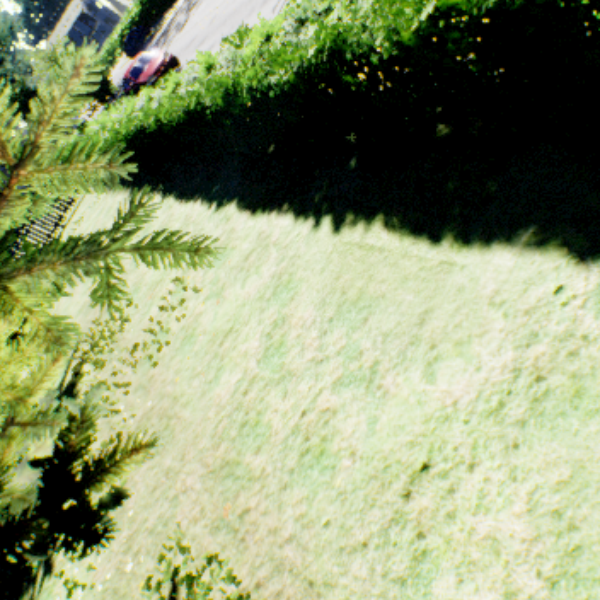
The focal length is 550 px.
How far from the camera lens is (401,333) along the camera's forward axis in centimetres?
499

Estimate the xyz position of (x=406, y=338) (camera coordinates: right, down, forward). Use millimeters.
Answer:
(938, 306, 4913)

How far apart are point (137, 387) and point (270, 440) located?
14.1 ft

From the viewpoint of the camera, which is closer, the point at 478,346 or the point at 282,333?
the point at 478,346

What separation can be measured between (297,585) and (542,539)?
7.08 ft

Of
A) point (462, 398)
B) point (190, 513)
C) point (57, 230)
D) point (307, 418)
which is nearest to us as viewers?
point (462, 398)

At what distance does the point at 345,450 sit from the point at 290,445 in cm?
79

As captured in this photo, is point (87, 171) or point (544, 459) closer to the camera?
point (87, 171)

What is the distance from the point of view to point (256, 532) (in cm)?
543

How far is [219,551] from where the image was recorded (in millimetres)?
5760

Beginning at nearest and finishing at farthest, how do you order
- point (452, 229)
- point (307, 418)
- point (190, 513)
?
point (452, 229) → point (307, 418) → point (190, 513)

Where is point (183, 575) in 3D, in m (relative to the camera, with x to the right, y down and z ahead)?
(-1.19, 2.74, 6.06)

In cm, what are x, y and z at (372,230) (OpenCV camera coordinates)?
(80, -79, 601)

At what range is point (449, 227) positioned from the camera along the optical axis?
5.06 m

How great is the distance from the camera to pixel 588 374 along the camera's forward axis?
11.6 feet

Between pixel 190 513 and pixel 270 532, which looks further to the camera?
pixel 190 513

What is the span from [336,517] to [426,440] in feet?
3.39

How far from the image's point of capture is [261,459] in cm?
584

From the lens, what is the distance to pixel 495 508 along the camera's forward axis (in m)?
3.68

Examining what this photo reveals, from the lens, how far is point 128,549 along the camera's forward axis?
7.21 m

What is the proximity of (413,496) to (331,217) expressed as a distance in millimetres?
3631

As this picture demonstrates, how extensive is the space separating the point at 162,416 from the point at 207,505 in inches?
85.6

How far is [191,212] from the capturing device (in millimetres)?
11614
